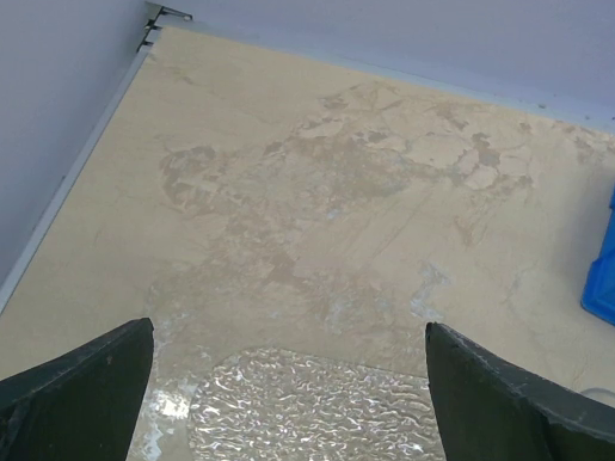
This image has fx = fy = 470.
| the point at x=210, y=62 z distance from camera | 54.6 centimeters. |
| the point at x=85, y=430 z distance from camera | 10.1 centimeters. |
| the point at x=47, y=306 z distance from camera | 38.3 centimeters. |
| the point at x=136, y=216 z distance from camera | 43.4 centimeters. |
